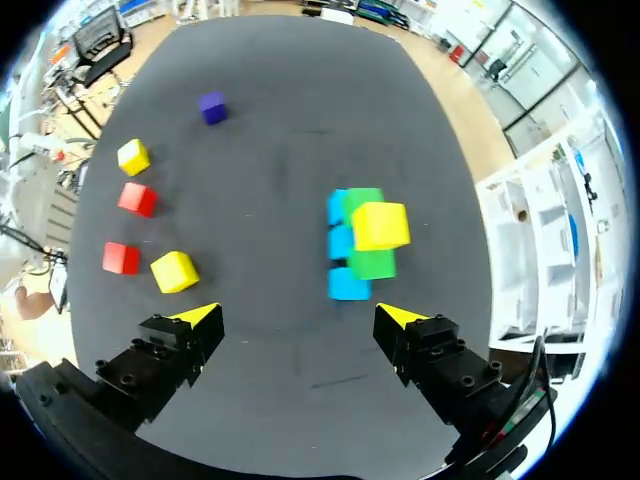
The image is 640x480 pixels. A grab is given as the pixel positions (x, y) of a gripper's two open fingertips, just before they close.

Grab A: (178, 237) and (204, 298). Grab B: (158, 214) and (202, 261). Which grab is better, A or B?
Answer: A

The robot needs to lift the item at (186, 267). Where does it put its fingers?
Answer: [[172, 298], [184, 245]]

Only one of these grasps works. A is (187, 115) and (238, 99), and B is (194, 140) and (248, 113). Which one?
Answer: A

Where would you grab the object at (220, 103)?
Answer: [[196, 119], [231, 105]]

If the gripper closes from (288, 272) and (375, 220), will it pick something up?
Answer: No

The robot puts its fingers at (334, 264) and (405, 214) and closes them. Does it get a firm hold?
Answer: Yes

